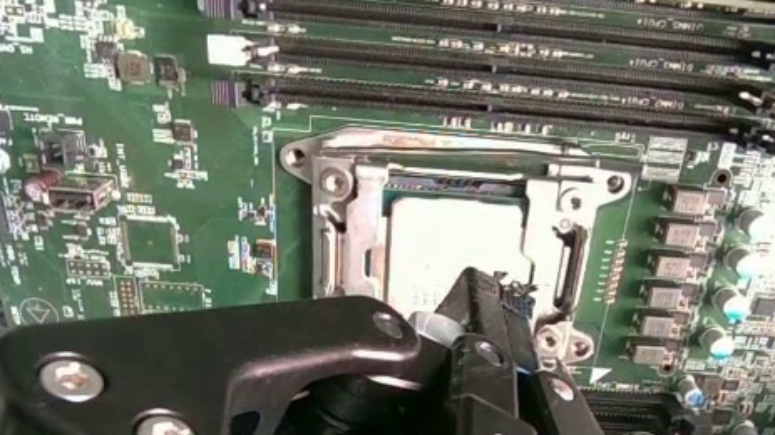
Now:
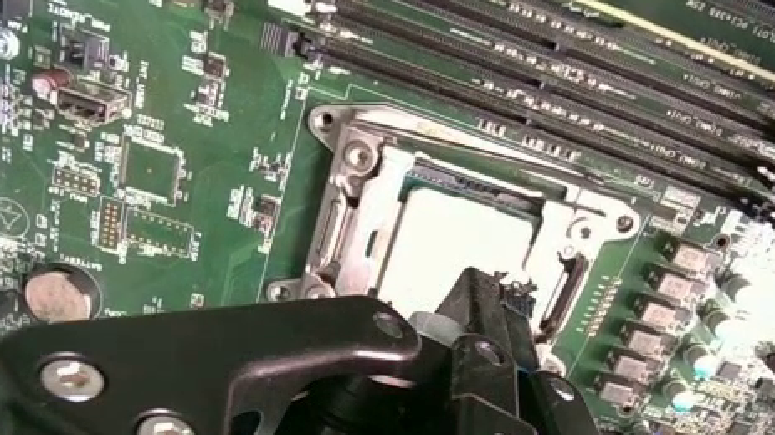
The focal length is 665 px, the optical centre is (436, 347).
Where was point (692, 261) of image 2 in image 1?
[693, 205]
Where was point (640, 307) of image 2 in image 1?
[652, 263]
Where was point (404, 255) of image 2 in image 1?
[402, 266]
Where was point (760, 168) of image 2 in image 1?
[742, 93]
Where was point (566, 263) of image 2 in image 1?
[565, 237]
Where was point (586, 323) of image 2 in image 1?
[602, 291]
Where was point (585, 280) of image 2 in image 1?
[588, 249]
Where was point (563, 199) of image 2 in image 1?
[545, 175]
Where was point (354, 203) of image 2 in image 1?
[341, 228]
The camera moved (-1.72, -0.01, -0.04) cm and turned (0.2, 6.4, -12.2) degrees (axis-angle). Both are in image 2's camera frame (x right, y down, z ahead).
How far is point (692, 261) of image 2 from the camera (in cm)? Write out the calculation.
Match in image 1: (693, 205)
Lens distortion: small
Corrected for the turn = (693, 205) rotated by (-0.2, -6.4, 12.2) degrees = (634, 260)
Shift in x = 634 - 692 = -58 px
Pixels from centre = 634 - 436 = 198 px
Depth = (focal length * move right - pixels from centre * move ahead) / shift = (665 * (-1.72) - 198 * (-0.04)) / (-58) = (-1143.8 - (-7.92)) / (-58) = -1135.88 / (-58) = 19.6 cm
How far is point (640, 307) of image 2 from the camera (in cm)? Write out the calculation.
Match in image 1: (652, 263)
Lens distortion: small
Corrected for the turn = (652, 263) rotated by (-0.2, -6.4, 12.2) degrees = (585, 306)
Shift in x = 585 - 640 = -55 px
Pixels from centre = 585 - 436 = 149 px
Depth = (focal length * move right - pixels from centre * move ahead) / shift = (665 * (-1.72) - 149 * (-0.04)) / (-55) = (-1143.8 - (-5.96)) / (-55) = -1137.84 / (-55) = 20.7 cm
